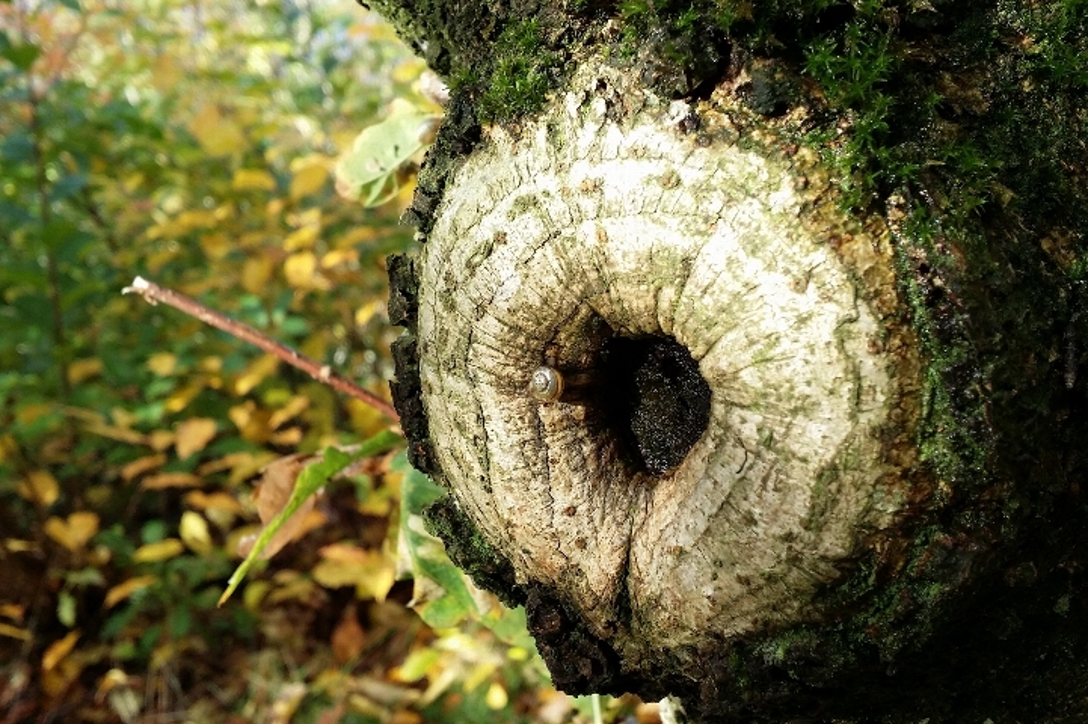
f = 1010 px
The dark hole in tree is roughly 2.2 centimeters across.
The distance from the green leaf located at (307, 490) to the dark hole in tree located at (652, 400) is 10.5 centimeters.
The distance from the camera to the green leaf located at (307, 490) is 26.2 centimeters.
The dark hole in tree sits 20.5 centimeters from the camera.
